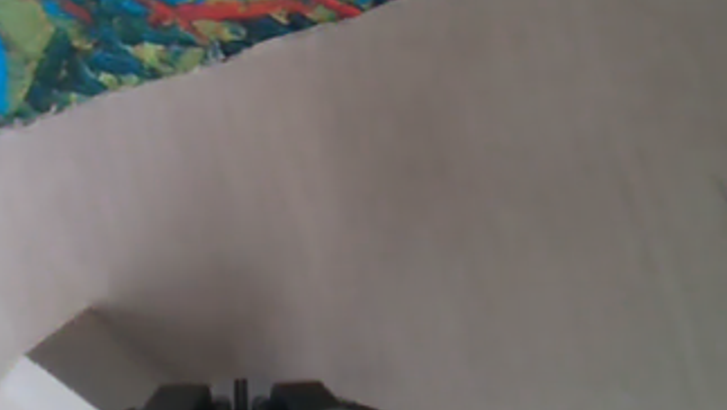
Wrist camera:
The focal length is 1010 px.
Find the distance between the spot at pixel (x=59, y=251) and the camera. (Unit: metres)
~0.299 m
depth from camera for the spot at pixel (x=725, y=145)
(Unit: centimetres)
~30.3 cm
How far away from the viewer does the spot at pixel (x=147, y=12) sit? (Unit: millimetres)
~299 mm
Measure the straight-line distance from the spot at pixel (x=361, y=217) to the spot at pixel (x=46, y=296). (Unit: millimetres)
~97 mm
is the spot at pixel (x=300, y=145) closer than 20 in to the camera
Yes
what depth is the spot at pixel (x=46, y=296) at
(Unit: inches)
~11.8 in
